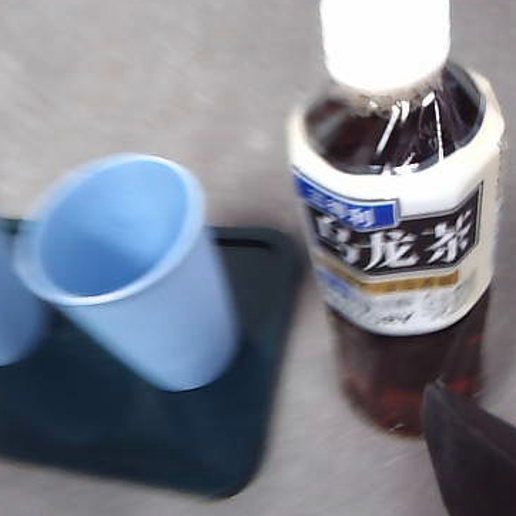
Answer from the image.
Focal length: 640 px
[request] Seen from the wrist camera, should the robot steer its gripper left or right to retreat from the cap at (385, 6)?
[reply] left
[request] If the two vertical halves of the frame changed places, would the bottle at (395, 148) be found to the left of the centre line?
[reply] yes
